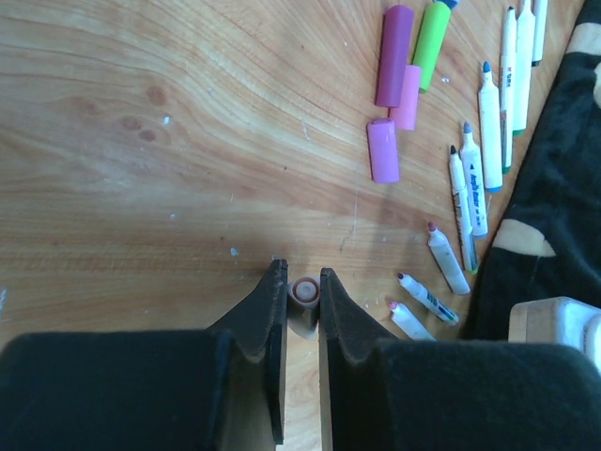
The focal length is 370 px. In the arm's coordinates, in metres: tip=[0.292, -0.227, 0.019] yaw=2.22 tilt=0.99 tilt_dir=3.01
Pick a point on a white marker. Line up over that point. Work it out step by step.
White marker: pixel (489, 93)
Going straight down, the gripper lands at: (285, 267)
Gap right in the picture ≈ 0.179 m
Gap up in the picture ≈ 0.087 m
Picture right, in the arm's axes = (cos(yaw), sin(yaw)) = (cos(2.22), sin(2.22)) = (-0.605, 0.797)
Picture up, in the arm's axes = (-sin(yaw), cos(yaw)) = (-0.797, -0.605)
Move = gap right × picture right + gap up × picture up = 0.179 × (-0.605, 0.797) + 0.087 × (-0.797, -0.605) = (-0.178, 0.090) m
New position = tip + move = (0.292, -0.227) + (-0.178, 0.090) = (0.114, -0.137) m
Length of the move = √((-0.178)² + 0.090²) = 0.199 m
Lined up to begin with (within 0.02 m)? 0.199 ≥ 0.02, so no
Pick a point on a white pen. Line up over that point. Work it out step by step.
White pen: pixel (455, 168)
Going straight down, the gripper lands at: (285, 267)
Gap right in the picture ≈ 0.147 m
Gap up in the picture ≈ 0.037 m
Picture right, in the arm's axes = (cos(yaw), sin(yaw)) = (cos(2.22), sin(2.22)) = (-0.605, 0.797)
Picture up, in the arm's axes = (-sin(yaw), cos(yaw)) = (-0.797, -0.605)
Move = gap right × picture right + gap up × picture up = 0.147 × (-0.605, 0.797) + 0.037 × (-0.797, -0.605) = (-0.118, 0.095) m
New position = tip + move = (0.292, -0.227) + (-0.118, 0.095) = (0.174, -0.132) m
Length of the move = √((-0.118)² + 0.095²) = 0.151 m
Lined up to begin with (within 0.02 m)? 0.151 ≥ 0.02, so no
